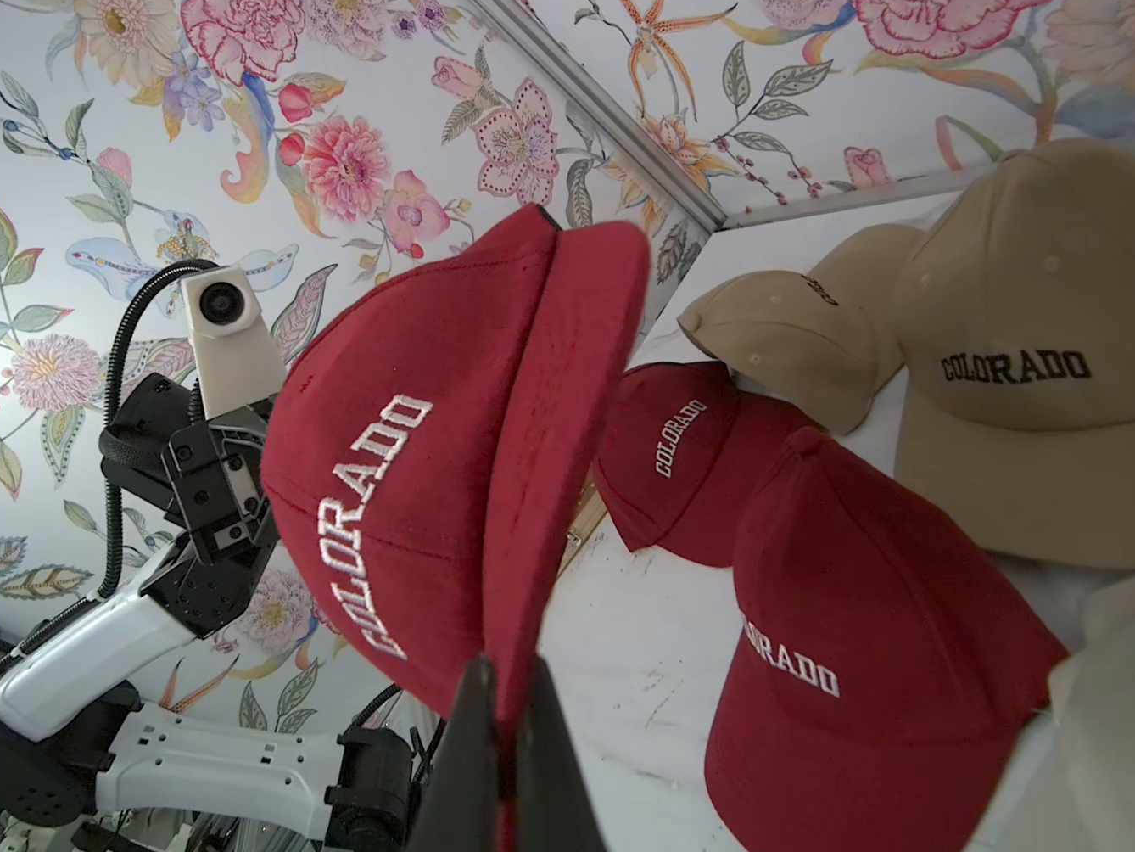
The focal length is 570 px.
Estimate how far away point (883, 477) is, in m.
0.32
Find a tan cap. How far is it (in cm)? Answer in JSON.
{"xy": [1112, 299], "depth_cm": 30.5}
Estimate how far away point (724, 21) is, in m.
0.60
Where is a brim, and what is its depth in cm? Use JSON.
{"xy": [852, 816], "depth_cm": 29.4}
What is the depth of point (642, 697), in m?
0.49
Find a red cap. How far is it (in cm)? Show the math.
Position in the image: (886, 681)
Edges: (745, 846), (953, 524)
Span in pixels = √((953 − 745)² + (846 − 524)²) = 383 px
Physical span ≈ 20.6 cm
Distance from the camera = focal length × physical span / span in pixels = 570 × 20.6 / 383 = 30.7 cm
